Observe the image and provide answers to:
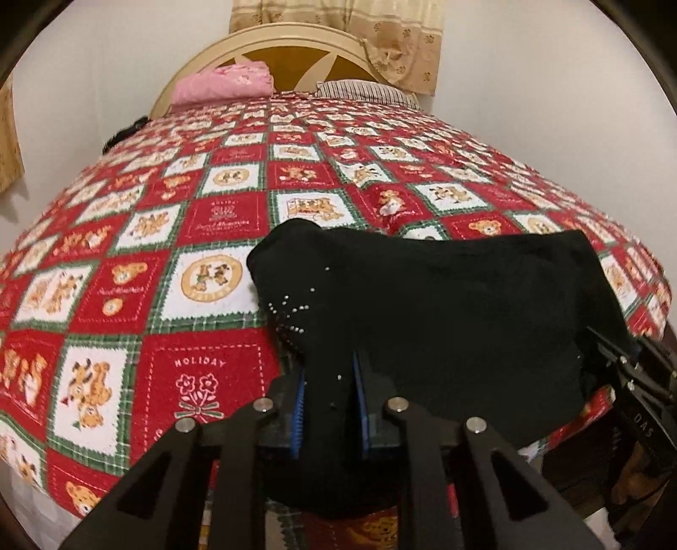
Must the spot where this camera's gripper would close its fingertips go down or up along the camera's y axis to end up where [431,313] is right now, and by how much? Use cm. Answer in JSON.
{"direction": "up", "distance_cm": 2.2}

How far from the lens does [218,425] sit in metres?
0.069

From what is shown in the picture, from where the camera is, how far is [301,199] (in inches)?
10.89

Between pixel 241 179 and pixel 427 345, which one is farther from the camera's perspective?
pixel 241 179

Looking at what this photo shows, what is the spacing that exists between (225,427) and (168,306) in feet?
0.421

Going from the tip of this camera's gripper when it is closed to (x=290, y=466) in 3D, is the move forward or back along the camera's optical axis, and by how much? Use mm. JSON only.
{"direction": "back", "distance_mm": 42}

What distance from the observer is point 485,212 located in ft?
0.819

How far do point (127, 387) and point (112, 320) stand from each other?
0.063 meters

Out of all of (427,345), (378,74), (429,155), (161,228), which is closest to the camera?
(427,345)

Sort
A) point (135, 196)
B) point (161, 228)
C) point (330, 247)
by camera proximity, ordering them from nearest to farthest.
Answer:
1. point (330, 247)
2. point (161, 228)
3. point (135, 196)

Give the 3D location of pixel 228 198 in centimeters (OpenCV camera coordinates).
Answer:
(-11.9, -10.5, 27.1)

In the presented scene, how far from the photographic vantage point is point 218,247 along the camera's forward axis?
0.209 meters

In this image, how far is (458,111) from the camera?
1519mm

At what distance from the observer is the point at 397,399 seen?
0.259ft

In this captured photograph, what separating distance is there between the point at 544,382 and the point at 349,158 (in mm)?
396

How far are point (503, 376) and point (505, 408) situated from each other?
18 millimetres

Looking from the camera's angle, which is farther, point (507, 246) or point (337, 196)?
point (337, 196)

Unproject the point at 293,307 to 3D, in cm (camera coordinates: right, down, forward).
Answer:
(-1.9, 0.9, 13.1)

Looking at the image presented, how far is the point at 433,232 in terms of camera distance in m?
0.229

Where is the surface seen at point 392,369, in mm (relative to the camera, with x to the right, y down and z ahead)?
(28, 37, 113)

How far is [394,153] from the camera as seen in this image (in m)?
0.419

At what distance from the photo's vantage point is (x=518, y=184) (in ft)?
1.332

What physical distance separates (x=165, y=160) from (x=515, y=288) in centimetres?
55.5

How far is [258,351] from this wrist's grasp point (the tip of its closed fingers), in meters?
0.046

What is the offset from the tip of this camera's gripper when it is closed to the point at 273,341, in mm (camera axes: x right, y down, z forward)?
(-34, -3, 21)

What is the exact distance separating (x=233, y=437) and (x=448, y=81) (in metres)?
2.251
